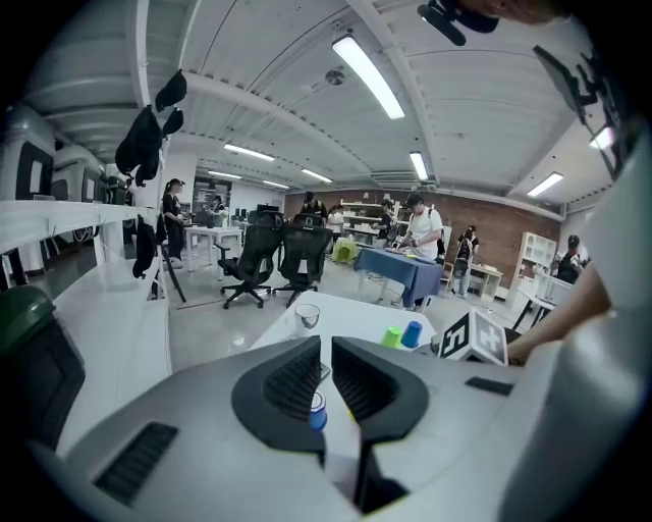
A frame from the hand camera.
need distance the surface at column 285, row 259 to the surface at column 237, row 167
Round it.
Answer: 5.3 m
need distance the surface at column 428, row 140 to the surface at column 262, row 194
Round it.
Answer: 5.5 m
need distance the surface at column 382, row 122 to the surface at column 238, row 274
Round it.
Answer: 3.1 m
